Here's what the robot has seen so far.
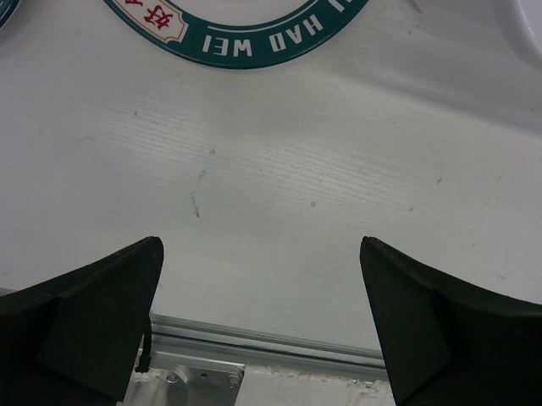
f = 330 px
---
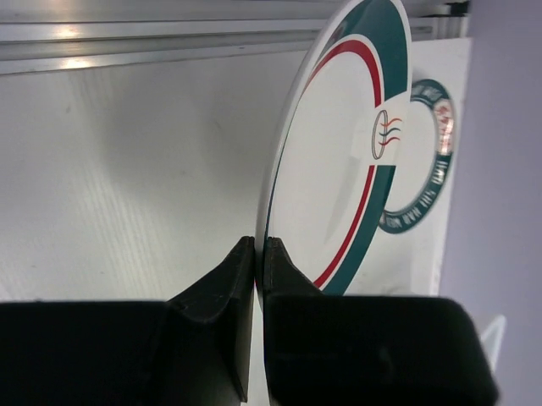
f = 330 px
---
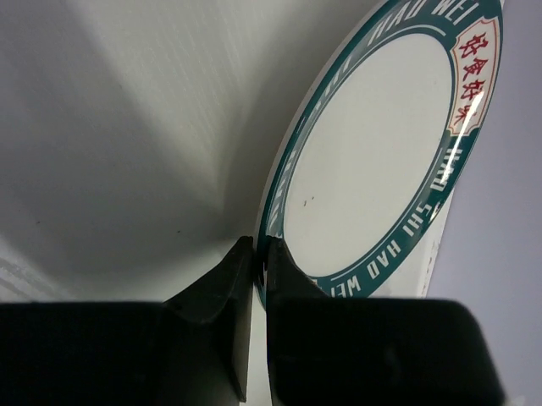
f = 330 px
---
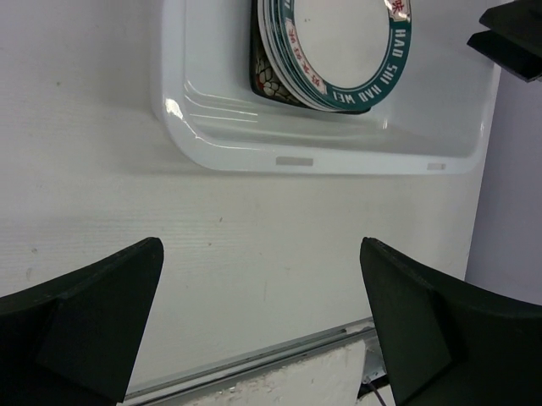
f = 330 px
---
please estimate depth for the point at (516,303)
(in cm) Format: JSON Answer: {"value_cm": 7}
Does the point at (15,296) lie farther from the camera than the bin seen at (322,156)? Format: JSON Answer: {"value": false}
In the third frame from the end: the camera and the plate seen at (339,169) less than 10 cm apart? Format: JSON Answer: {"value": false}
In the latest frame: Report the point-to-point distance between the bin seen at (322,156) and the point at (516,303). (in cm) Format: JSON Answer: {"value_cm": 22}
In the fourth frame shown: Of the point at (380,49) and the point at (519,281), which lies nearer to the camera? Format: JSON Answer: {"value": "point at (380,49)"}
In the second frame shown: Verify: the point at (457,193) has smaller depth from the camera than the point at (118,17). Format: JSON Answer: {"value": false}
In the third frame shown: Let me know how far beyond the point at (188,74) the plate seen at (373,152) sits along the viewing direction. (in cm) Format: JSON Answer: {"value_cm": 9}
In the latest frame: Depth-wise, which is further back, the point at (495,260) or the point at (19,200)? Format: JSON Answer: {"value": "point at (495,260)"}
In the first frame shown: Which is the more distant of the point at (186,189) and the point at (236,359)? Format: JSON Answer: {"value": "point at (236,359)"}
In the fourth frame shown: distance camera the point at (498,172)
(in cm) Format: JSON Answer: {"value_cm": 75}
